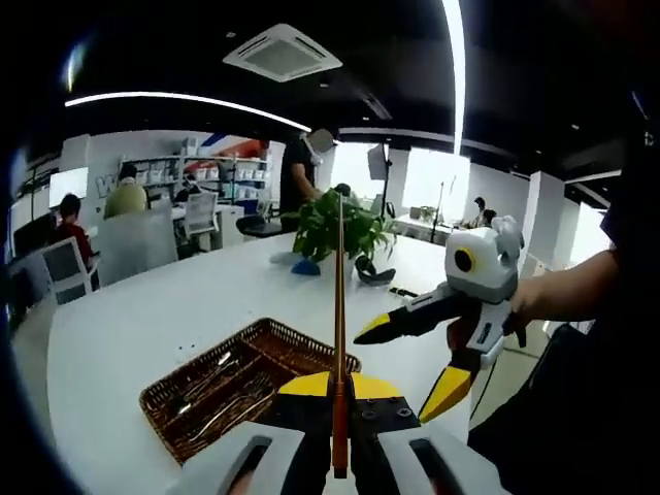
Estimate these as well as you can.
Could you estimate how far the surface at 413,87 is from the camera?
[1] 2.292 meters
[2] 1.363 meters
1
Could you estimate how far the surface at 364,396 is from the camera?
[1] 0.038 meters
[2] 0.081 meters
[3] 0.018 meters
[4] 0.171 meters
2
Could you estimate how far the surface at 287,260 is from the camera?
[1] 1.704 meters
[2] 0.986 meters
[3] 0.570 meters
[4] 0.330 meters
2
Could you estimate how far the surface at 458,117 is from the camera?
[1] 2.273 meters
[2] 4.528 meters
1
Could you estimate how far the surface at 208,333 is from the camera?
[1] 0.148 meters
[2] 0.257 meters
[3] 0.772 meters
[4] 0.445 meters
4
